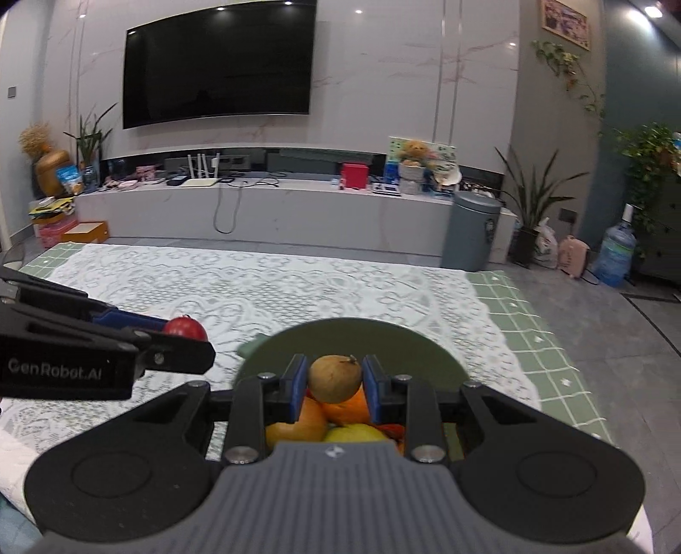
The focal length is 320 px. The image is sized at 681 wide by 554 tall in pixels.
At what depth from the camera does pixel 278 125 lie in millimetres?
1643

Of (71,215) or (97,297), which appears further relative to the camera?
(71,215)

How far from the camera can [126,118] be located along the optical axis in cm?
150.2

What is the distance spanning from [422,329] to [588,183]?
220.1 centimetres

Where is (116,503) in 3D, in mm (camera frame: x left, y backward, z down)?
(37, -35, 37)

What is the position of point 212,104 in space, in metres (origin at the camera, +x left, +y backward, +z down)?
(0.698, -1.499, -1.037)

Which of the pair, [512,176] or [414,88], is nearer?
[414,88]

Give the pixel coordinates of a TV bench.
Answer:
(256,205)

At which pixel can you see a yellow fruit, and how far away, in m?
[356,433], 0.225 m

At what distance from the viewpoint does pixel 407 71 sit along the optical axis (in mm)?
1463

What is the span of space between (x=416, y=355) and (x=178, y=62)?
6.557ft

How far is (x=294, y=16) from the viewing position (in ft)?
4.08

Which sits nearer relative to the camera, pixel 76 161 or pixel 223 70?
pixel 223 70

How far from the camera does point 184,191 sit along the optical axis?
1.58m

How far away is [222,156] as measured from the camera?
5.651ft

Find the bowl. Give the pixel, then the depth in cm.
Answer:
[383, 341], 31.6 cm

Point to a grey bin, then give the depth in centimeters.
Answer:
[470,230], 140.9 centimeters

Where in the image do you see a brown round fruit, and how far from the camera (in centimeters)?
(335, 378), 13.9 centimeters

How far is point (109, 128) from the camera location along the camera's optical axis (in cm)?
159.3

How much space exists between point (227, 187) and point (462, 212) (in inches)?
47.29

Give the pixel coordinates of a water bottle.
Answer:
(615,252)

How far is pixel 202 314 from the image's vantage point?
441 mm

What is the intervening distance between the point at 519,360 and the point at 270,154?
5.788 feet
